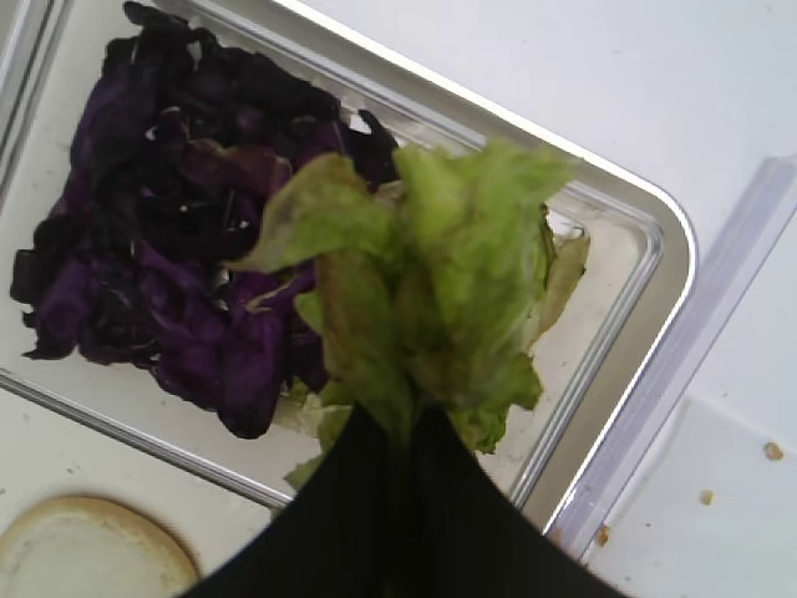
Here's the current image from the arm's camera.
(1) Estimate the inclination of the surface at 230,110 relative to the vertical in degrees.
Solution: 72
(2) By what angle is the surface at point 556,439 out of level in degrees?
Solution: 1
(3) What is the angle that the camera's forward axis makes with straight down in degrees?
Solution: 12
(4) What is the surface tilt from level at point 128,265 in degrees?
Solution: 45
